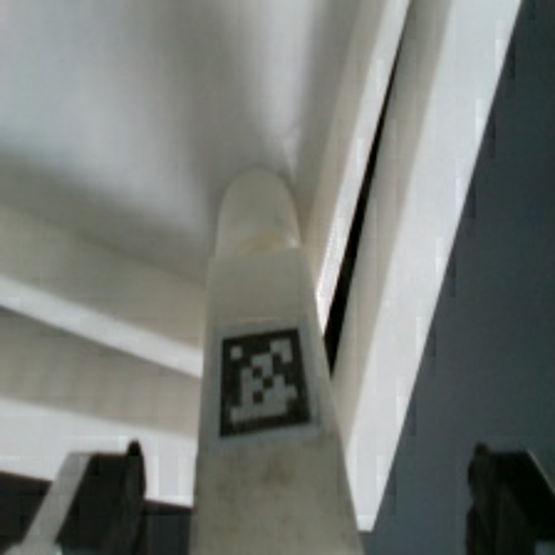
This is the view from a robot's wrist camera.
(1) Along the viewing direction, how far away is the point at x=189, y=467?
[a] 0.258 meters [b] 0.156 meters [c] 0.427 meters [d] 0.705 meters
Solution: [b]
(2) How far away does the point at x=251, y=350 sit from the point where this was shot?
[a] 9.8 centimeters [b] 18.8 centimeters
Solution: [a]
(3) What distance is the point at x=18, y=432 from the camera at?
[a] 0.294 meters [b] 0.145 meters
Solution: [b]
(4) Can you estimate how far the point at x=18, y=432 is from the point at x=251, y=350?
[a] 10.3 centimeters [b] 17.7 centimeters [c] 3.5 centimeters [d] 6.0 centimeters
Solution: [a]
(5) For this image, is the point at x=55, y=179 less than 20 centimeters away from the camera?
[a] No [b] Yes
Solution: [b]
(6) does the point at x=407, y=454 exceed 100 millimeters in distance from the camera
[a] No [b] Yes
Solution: [b]
